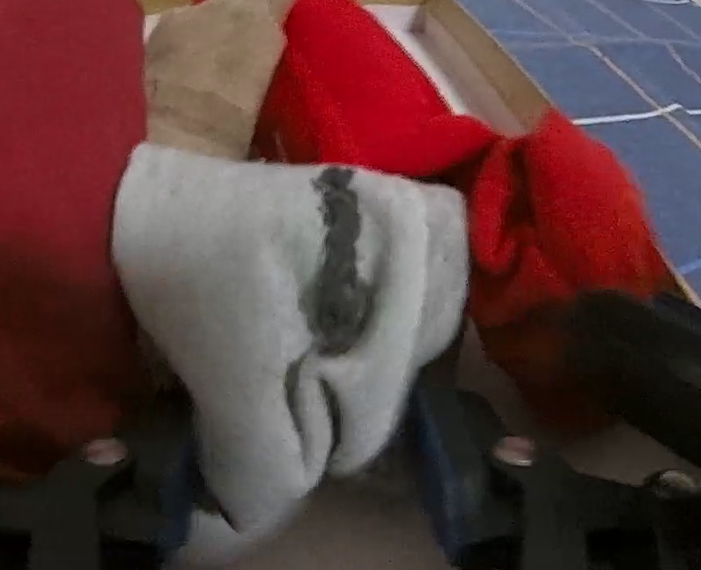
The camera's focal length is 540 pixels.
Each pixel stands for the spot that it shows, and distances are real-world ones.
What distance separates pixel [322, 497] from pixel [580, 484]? 62 millimetres
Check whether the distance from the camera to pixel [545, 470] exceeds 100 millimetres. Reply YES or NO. NO
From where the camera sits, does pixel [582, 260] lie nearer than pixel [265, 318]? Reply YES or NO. NO
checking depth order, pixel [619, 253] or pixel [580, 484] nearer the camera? pixel [580, 484]
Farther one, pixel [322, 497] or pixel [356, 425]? pixel [322, 497]
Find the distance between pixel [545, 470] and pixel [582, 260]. 53 millimetres
